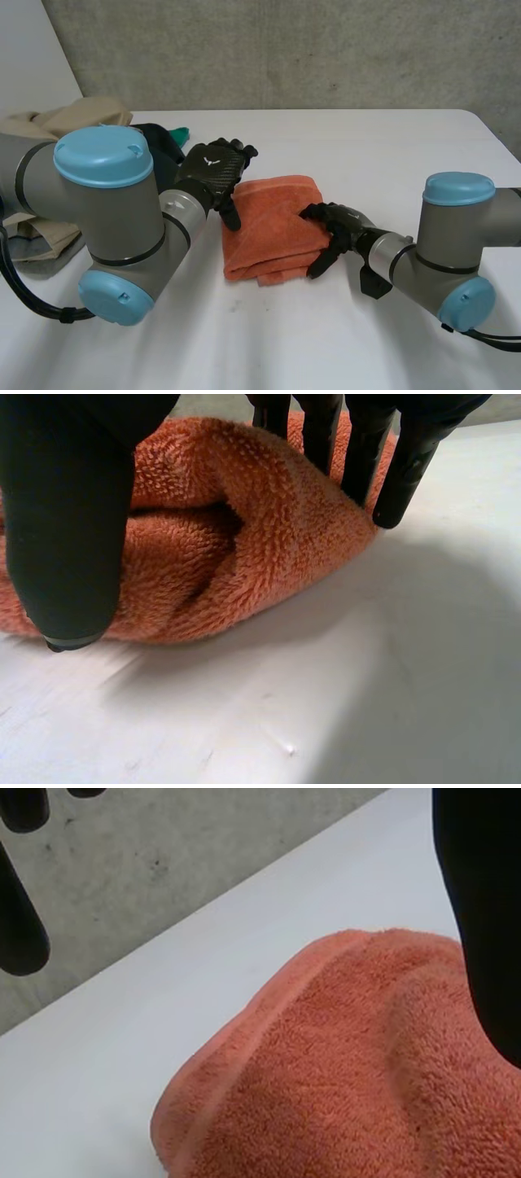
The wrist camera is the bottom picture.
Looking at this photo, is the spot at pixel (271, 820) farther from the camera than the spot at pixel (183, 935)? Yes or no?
yes
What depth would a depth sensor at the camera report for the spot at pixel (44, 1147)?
about 0.363 m
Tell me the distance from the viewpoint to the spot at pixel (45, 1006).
about 0.643 m
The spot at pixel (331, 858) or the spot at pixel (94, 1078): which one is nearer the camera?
the spot at pixel (94, 1078)
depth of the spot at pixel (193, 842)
about 0.734 m
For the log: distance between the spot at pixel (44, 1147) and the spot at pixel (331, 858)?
about 0.476 m
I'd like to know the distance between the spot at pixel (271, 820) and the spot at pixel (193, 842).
about 0.127 m
